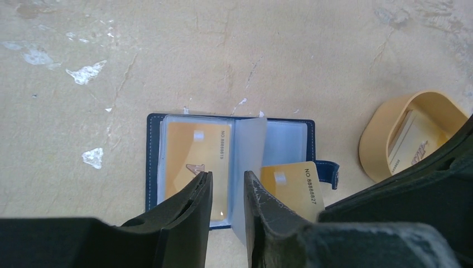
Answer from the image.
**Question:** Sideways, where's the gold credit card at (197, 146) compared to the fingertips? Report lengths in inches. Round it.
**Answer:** 1 inch left.

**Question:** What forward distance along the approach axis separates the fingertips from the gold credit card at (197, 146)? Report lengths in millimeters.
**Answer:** 51 millimeters.

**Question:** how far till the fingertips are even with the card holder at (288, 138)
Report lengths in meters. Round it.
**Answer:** 0.07 meters.

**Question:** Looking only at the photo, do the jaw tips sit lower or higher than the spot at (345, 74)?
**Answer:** The jaw tips are lower in the photo.

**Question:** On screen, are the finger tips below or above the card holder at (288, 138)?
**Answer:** The finger tips appear below the card holder at (288, 138) in the photo.

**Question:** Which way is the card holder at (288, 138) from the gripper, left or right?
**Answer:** Right.

